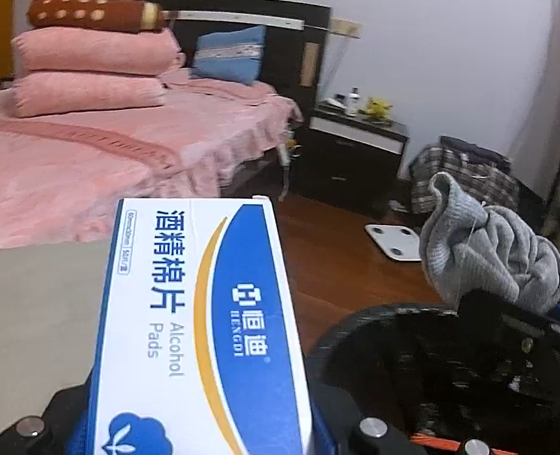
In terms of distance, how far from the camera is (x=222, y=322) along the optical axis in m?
0.094

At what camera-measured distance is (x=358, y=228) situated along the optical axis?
176.3cm

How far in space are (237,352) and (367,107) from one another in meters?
2.031

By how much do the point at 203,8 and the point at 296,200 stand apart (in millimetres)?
1331

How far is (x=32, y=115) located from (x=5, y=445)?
1419mm

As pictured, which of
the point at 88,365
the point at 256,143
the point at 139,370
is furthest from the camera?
the point at 256,143

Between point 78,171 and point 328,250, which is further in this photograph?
point 328,250

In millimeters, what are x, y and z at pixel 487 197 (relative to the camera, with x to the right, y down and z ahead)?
(1106, -184, 1735)

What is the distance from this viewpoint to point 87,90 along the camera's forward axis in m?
1.151

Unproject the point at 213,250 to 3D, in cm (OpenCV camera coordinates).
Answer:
(-2.0, 0.7, 11.1)

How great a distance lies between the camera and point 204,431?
7.3 centimetres

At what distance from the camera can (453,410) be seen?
40.3 centimetres

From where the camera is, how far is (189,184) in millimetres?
1036

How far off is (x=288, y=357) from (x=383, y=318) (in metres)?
0.320

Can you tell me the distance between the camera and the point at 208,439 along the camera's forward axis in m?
0.072

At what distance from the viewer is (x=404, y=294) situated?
1358mm

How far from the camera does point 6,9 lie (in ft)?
7.425

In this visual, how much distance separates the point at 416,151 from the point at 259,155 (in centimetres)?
101.1

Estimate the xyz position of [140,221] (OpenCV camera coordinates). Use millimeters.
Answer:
(-44, -3, 113)

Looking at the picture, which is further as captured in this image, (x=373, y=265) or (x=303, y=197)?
(x=303, y=197)

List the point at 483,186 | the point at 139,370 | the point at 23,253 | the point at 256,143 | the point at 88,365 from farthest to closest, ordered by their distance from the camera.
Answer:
the point at 483,186 → the point at 256,143 → the point at 23,253 → the point at 88,365 → the point at 139,370

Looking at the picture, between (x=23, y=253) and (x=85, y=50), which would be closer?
(x=23, y=253)

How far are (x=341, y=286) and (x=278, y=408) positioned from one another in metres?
1.282
